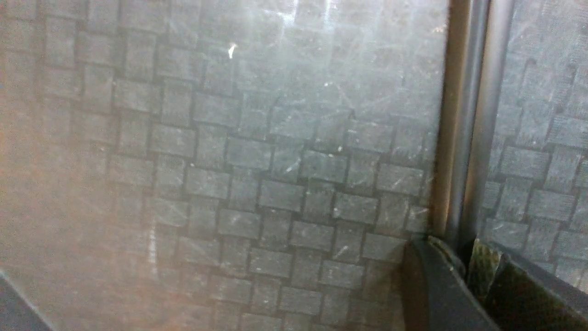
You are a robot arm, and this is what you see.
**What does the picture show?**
A close view of a scratched, metallic-looking surface with a woven pattern and a long strip crossing it, with dark parts at the lower edge.

**Distance, the spot at (352, 170) to the point at (464, 138) in cm? Answer in JSON.**
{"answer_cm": 2.9}

**Tell me the distance from the viewpoint to the point at (464, 138). Report lengths in cm. Answer in JSON.**
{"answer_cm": 10.5}

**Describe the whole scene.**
A scuffed, shiny grey surface with a basket-weave pattern fills most of the view. A smooth, ridged strip runs down the right side, with more of the patterned surface beyond it. Dark parts, probably the gripper's, show at the bottom right, and another dark edge is in the lower left corner.

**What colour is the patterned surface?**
Mostly grey

**How much distance separates the camera from the spot at (1, 53) in cm? Answer in JSON.**
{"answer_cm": 10.8}

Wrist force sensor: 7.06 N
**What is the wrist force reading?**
7.06 N

